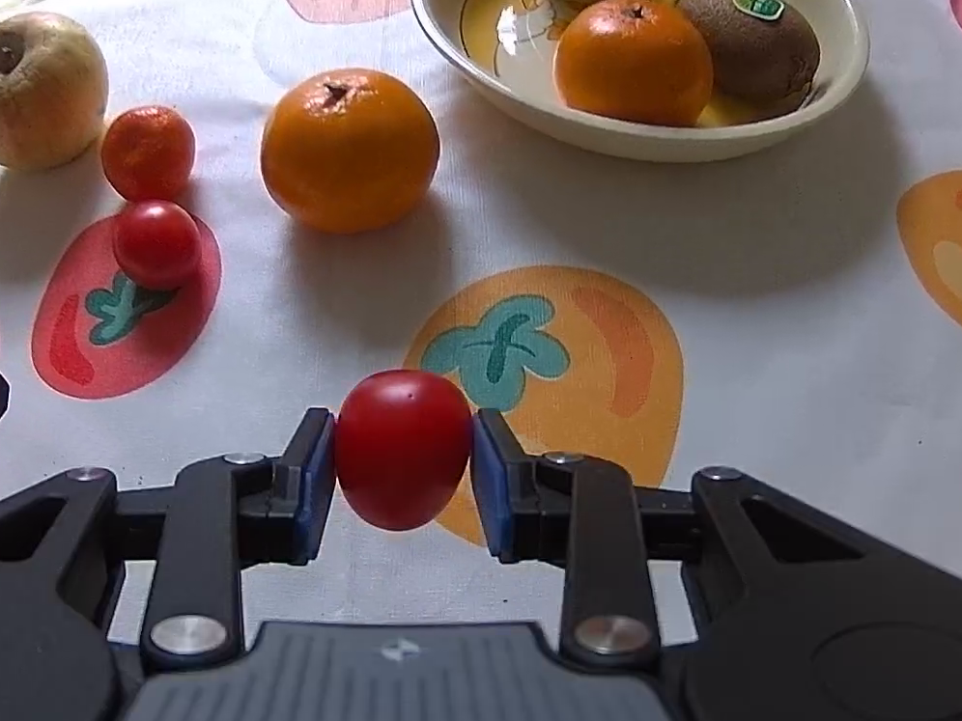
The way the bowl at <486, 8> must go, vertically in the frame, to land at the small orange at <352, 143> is down.
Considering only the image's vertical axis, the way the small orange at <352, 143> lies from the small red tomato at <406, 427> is up.
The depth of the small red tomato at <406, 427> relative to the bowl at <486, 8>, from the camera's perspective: closer.
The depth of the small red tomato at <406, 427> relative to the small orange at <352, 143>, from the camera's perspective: closer.
